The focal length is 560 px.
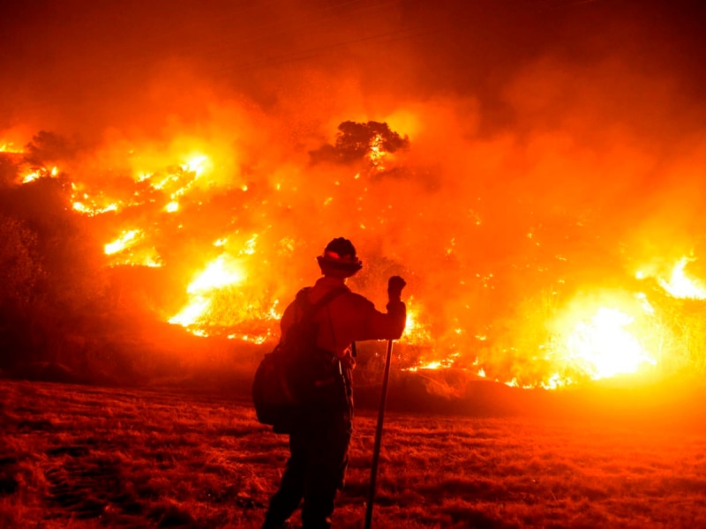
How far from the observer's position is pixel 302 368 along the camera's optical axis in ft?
12.0

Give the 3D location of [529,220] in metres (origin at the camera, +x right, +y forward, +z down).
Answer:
(7.15, 22.45, -1.76)

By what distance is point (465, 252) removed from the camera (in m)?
22.3

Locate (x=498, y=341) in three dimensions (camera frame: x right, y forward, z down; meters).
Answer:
(4.79, 18.33, 2.55)

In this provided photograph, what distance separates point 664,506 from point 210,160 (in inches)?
1181

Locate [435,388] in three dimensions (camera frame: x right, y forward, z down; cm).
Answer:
(204, 1373, 306)

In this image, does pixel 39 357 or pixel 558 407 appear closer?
pixel 558 407

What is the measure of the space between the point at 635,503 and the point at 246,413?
706 centimetres

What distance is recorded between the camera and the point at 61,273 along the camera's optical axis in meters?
23.2

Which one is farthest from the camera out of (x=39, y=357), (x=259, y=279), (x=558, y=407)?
(x=259, y=279)

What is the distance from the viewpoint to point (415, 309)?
20.7m

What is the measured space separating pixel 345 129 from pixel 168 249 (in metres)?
10.00

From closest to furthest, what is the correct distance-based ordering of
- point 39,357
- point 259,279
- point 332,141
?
1. point 39,357
2. point 259,279
3. point 332,141

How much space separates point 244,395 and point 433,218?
12.3 meters

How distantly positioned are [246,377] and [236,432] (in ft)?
23.7

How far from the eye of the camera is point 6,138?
1657 inches

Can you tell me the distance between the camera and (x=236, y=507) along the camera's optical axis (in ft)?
17.5

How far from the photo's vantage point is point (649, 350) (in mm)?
17422

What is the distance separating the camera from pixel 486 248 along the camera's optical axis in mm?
22203

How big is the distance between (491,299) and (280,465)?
1466cm

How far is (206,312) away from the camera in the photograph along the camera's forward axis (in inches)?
917

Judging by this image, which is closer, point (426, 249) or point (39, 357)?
point (39, 357)
